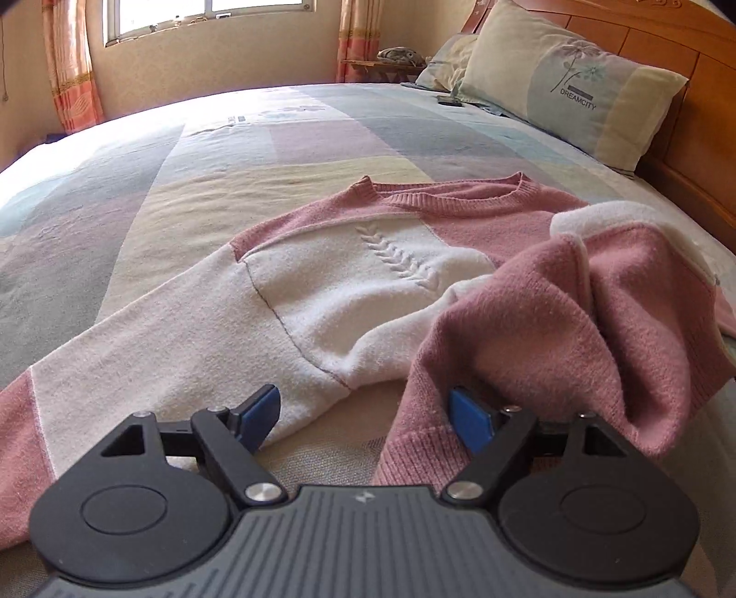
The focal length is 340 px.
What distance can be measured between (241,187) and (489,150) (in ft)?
1.499

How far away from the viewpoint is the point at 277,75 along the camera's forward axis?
1.832 meters

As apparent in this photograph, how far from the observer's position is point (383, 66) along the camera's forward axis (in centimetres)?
145.4

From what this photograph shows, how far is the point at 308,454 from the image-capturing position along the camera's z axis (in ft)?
0.474

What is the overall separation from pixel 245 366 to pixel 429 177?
0.360 meters

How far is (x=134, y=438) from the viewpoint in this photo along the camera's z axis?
0.076 meters

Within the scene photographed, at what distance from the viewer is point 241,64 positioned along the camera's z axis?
170.2 cm

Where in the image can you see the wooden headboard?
[690, 106]

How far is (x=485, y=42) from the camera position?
0.782m

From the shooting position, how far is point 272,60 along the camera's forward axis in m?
1.755

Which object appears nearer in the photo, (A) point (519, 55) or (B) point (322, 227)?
(B) point (322, 227)

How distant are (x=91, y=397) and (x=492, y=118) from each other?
1.096 m

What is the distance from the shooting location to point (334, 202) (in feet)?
1.053

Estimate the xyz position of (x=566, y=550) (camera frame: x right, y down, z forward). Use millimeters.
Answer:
(33, 39, 39)

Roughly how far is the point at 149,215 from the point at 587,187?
68.3cm

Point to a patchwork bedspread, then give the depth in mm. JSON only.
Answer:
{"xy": [321, 133], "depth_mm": 570}

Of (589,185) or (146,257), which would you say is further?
(589,185)

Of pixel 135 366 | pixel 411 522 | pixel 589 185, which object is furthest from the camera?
pixel 589 185

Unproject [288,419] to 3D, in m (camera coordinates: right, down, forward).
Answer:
(-0.034, 0.049, 0.146)
